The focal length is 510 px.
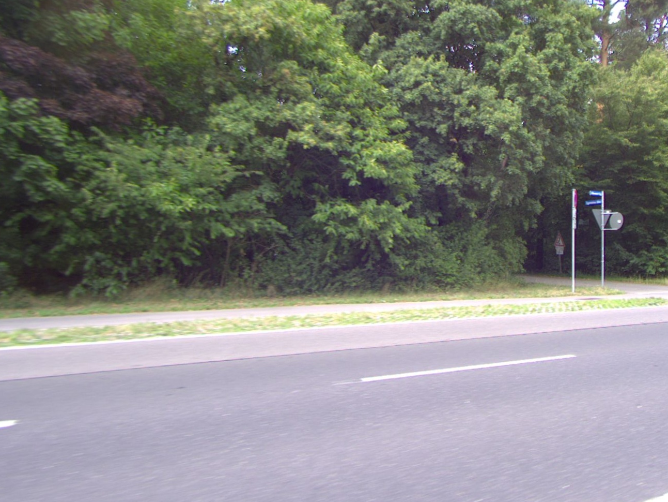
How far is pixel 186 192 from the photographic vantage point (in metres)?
12.3

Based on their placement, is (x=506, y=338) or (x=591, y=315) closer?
(x=506, y=338)

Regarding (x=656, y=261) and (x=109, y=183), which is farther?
(x=656, y=261)

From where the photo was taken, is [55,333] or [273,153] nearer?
[55,333]

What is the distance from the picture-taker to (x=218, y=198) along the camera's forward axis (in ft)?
42.7

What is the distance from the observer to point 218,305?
11894 mm

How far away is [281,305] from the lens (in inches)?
463

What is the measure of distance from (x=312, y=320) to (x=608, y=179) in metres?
20.6

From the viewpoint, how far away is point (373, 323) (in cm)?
842

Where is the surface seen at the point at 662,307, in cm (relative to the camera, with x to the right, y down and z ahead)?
(718, 121, 1040)

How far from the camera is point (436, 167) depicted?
15628mm

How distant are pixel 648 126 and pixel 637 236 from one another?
230 inches

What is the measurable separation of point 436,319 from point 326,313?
2.13 meters

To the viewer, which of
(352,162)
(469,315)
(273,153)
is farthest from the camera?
(352,162)

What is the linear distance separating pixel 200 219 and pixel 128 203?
5.38 feet

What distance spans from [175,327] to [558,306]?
773cm

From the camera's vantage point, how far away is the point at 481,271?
1741 cm

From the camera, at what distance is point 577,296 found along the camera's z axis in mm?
13117

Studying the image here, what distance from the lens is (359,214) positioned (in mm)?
13887

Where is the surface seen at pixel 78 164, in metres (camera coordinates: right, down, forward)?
(-5.29, -1.75, 11.37)

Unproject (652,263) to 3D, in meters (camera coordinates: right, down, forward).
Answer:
(15.55, 0.60, 23.21)

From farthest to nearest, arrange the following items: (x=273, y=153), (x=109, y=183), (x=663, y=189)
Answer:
(x=663, y=189), (x=273, y=153), (x=109, y=183)

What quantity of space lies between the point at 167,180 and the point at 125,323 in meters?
4.54
